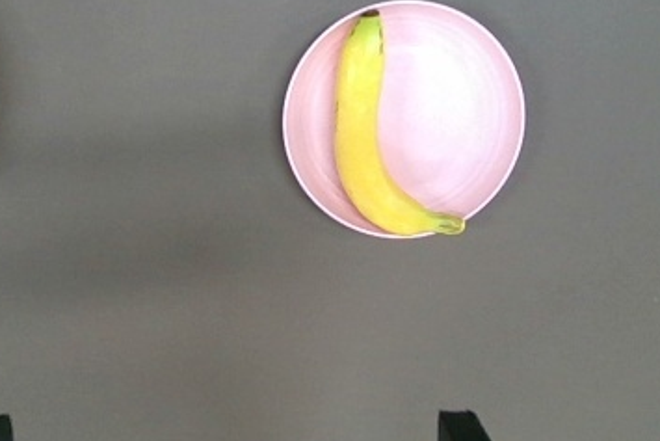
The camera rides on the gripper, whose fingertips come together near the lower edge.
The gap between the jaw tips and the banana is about 44 cm.
